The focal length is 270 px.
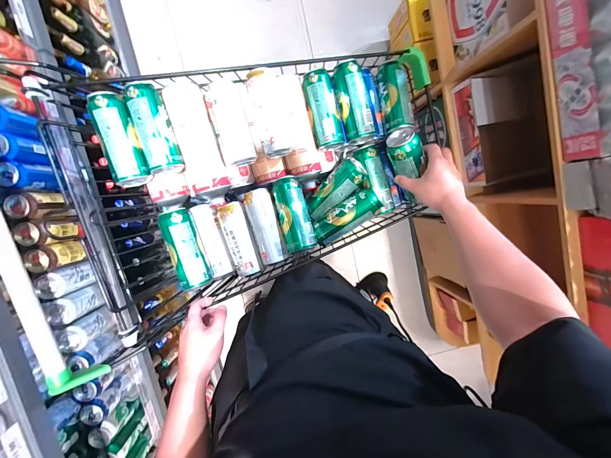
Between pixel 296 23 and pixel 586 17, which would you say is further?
pixel 296 23

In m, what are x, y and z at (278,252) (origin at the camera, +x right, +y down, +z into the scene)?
(-0.058, 0.052, 0.589)

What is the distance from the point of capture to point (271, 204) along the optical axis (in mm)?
589

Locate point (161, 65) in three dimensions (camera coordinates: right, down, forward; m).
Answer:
(-0.668, -0.760, 1.264)

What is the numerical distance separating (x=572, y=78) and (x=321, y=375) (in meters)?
0.728

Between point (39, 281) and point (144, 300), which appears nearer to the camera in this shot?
point (39, 281)

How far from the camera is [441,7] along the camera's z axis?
2.922 feet

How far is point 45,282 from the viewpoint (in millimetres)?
662

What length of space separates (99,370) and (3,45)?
805mm

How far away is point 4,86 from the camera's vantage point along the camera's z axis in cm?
63.5

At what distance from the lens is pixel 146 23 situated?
48.71 inches

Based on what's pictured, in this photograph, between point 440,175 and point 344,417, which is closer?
point 344,417

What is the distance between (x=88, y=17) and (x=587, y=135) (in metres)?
1.524

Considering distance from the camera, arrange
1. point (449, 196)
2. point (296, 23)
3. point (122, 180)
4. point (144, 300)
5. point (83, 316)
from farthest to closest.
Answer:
point (296, 23) > point (144, 300) > point (83, 316) > point (122, 180) > point (449, 196)

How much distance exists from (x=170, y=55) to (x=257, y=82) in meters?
1.059

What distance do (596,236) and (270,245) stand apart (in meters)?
0.694

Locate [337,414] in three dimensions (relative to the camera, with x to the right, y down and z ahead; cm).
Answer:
(3.0, 17.4, 25.5)

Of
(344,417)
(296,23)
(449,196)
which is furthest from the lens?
(296,23)

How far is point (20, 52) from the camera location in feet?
2.283

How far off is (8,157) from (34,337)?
0.467 metres

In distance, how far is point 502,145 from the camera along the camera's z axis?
3.210ft

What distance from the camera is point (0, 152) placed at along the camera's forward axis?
62.0cm

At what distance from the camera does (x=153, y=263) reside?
103.7 centimetres
